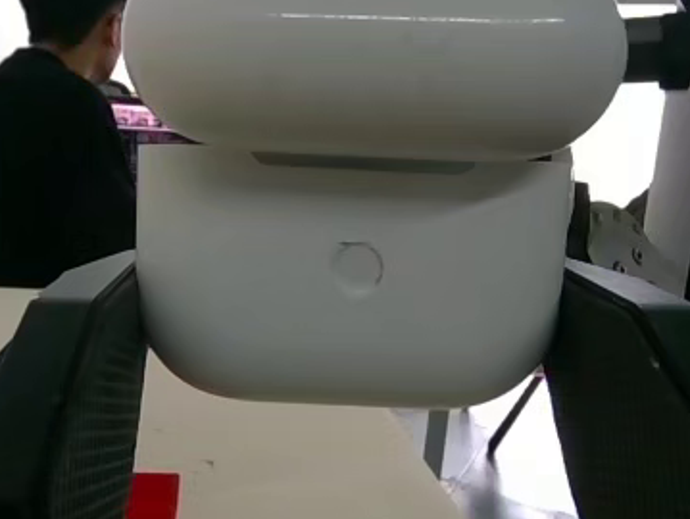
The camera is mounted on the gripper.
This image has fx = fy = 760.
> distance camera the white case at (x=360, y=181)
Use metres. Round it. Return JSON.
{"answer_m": 0.08}
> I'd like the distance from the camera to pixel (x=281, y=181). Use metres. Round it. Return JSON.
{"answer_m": 0.08}
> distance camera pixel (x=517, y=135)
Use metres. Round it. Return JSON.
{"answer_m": 0.08}
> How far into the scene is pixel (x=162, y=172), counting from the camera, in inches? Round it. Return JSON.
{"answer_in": 3}
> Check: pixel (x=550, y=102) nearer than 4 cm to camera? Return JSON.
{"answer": false}
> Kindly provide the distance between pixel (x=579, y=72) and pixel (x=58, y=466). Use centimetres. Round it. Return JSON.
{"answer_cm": 6}
